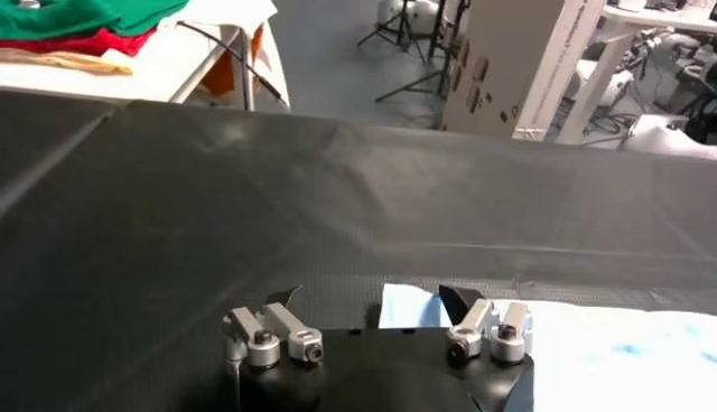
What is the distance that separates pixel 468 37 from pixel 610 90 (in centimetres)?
149.0

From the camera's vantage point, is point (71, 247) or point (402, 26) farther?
point (402, 26)

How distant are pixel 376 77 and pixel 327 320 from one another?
249.2 centimetres

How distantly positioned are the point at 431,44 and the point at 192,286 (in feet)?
9.970

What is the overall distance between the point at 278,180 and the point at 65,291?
0.156 metres

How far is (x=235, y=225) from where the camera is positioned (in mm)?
263

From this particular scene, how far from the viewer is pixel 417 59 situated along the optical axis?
284.8 cm

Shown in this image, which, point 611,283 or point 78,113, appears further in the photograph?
point 78,113

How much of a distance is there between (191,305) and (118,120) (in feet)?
0.749

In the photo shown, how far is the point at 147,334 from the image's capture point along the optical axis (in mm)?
198

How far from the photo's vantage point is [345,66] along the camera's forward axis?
8.549 feet

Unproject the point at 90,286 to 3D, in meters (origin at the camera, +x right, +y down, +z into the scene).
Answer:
(-0.159, 0.047, 0.215)

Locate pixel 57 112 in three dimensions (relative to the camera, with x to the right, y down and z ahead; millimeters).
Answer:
(-283, -88, 341)

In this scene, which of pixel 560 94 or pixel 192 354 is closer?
pixel 192 354

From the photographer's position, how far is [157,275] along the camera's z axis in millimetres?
225

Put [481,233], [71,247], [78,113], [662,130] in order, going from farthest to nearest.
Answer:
[662,130], [78,113], [481,233], [71,247]

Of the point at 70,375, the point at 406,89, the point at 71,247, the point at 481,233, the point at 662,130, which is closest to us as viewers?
the point at 70,375

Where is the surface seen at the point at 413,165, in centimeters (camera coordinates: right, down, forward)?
(5.0, -3.9, 34.1)

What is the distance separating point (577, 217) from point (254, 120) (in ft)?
1.019

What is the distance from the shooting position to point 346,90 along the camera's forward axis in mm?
2331

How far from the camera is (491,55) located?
136.4 centimetres

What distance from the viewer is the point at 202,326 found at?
0.673 feet

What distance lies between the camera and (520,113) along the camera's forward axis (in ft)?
3.760
